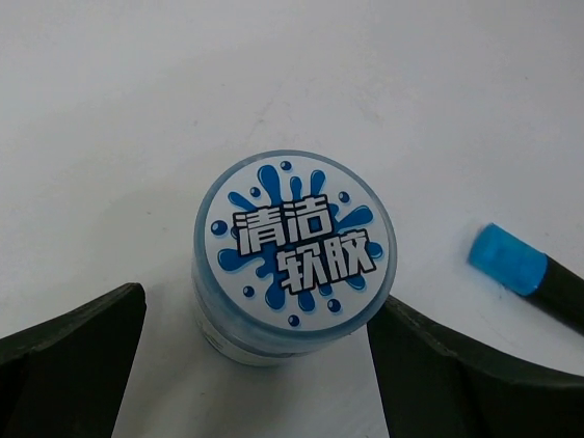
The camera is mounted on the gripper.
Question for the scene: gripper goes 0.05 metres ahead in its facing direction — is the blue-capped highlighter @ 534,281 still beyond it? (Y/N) N.
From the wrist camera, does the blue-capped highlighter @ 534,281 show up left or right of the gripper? right
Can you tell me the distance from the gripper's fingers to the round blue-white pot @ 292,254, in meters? 0.041
